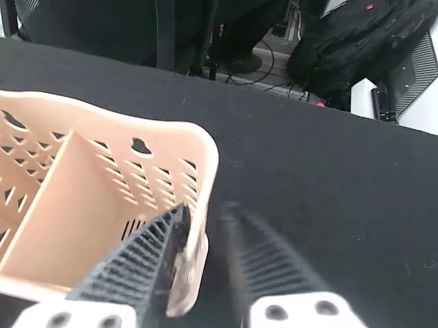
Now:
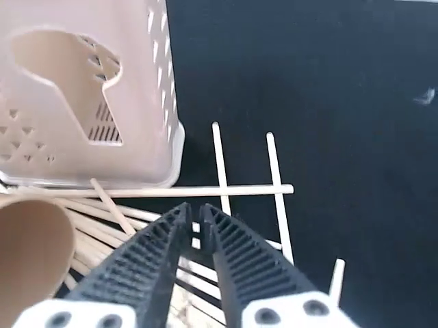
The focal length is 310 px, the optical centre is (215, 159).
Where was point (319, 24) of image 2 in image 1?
[358, 180]
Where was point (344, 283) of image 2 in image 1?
out of view
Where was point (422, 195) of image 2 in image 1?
out of view
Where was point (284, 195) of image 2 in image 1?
out of view
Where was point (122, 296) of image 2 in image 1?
on the gripper
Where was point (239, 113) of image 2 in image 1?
hidden
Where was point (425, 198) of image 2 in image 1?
out of view
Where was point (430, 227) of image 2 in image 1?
out of view
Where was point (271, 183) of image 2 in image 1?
out of view
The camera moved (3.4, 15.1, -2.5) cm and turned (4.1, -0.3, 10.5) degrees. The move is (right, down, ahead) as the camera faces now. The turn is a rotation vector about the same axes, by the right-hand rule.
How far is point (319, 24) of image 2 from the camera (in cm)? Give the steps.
Same point in image 1: (358, 180)
Lens distortion: small
Corrected for the turn = (358, 180) rotated by (-4.1, 0.3, -10.5) degrees = (364, 176)
Shift in y = 176 - 24 = 152 px
Pixels from centre = 176 - 159 = 17 px
Depth = (focal length * move down - pixels from centre * move ahead) / shift = (310 * 15.1 - 17 * (-2.5)) / 152 = (4681 - (-42.5)) / 152 = 4723.5 / 152 = 31.1 cm
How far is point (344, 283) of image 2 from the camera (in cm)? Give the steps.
Same point in image 1: out of view, so can't triangulate
Depth: about 19.2 cm
